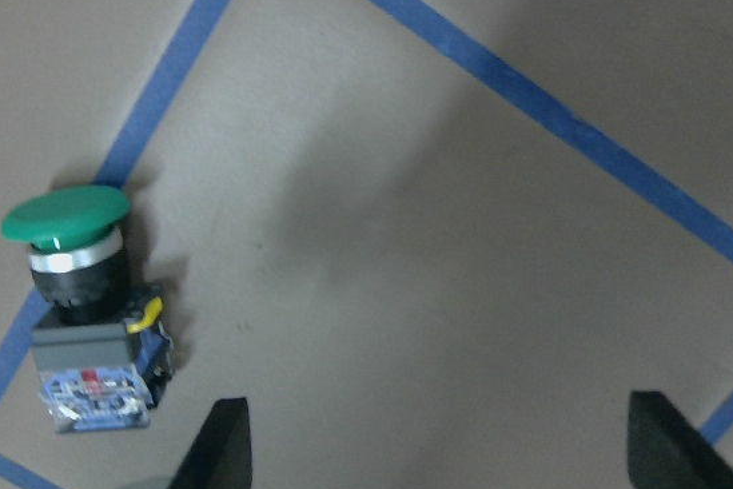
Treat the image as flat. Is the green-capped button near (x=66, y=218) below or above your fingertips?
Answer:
above
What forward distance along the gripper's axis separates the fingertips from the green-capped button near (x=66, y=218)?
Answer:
3.7 cm
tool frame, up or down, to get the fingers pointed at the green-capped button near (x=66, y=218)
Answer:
up
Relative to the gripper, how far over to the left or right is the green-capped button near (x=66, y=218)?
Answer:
11.2 cm to the left
